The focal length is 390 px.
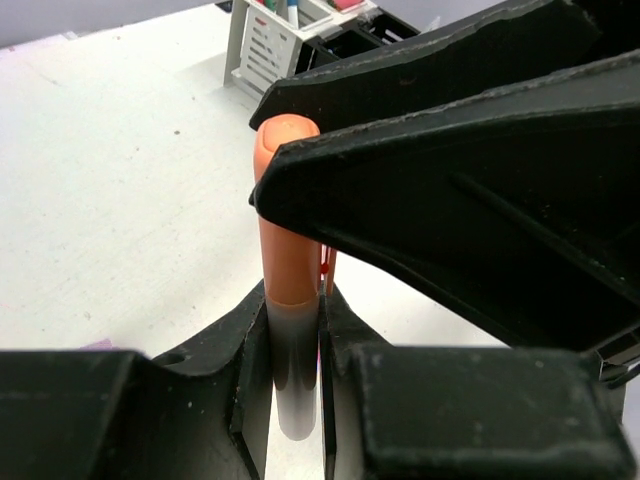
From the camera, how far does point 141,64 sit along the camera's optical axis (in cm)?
54.5

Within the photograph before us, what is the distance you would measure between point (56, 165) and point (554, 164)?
476mm

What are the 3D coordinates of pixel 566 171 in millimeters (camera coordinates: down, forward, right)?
(-12, 66, 43)

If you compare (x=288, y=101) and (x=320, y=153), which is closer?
(x=320, y=153)

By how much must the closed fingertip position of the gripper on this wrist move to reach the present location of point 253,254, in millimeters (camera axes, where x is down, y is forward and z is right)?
(-5, 272, -58)

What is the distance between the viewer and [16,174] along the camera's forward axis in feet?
1.302

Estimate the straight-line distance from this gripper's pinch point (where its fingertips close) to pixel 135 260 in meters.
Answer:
0.285

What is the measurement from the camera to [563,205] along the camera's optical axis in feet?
0.234

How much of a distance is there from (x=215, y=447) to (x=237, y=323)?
0.039 meters

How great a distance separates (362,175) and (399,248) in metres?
0.020

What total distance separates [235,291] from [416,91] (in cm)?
33.1

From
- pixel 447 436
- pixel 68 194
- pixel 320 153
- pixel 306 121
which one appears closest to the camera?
pixel 447 436

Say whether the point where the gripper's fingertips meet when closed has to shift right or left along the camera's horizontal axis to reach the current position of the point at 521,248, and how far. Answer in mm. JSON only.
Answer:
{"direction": "right", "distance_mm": 47}

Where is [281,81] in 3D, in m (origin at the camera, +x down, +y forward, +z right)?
(-0.035, 0.085, -0.007)

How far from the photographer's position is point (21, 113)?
0.441 meters

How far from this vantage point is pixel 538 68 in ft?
0.283

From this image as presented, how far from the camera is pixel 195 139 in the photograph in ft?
1.614

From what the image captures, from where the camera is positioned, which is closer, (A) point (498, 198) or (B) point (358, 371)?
(B) point (358, 371)

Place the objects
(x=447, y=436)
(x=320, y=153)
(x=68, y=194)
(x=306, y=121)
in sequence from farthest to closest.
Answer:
(x=68, y=194)
(x=306, y=121)
(x=320, y=153)
(x=447, y=436)

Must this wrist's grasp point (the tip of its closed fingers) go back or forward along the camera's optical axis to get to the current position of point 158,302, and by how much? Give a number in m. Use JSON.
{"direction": "forward", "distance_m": 0.215}

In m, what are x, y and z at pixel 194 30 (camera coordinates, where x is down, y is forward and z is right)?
(-0.343, 0.626, -0.190)

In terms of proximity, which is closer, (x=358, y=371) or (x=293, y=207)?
(x=358, y=371)

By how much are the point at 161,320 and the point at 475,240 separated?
333mm

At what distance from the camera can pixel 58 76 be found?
1.604ft

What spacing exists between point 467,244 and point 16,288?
38.8cm

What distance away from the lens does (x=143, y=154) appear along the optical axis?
456 mm

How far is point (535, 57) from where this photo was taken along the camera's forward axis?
84 millimetres
